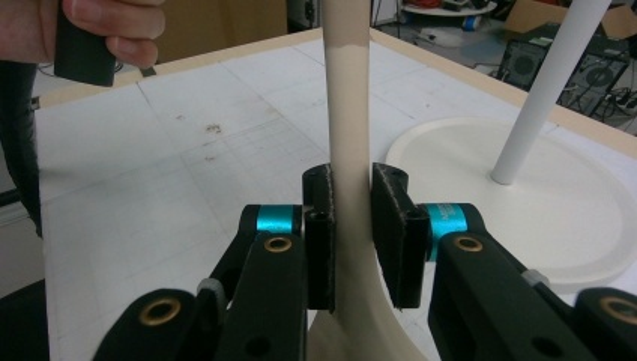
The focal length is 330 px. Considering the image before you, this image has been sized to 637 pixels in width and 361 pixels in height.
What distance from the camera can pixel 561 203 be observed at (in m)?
0.268

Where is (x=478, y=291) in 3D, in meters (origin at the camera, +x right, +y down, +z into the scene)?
(0.027, 0.018, 0.054)

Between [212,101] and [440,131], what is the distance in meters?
0.281

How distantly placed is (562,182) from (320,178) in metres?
0.289

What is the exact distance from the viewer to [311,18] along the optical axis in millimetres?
2096

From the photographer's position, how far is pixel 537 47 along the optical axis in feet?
4.549

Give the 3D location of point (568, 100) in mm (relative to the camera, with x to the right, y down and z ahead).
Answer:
(1142, -364, 1476)

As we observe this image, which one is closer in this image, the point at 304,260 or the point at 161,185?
the point at 304,260

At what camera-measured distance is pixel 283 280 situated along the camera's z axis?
5.8cm

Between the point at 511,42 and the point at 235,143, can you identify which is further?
the point at 511,42

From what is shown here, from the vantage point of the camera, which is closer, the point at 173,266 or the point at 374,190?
the point at 374,190

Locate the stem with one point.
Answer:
[349,113]

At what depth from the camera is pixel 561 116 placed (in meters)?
0.394

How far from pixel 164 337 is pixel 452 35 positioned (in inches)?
114.70

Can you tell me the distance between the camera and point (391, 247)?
0.082 m

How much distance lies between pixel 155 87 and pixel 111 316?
0.335m

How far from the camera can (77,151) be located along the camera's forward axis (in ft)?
1.129

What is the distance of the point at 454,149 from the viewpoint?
324 mm
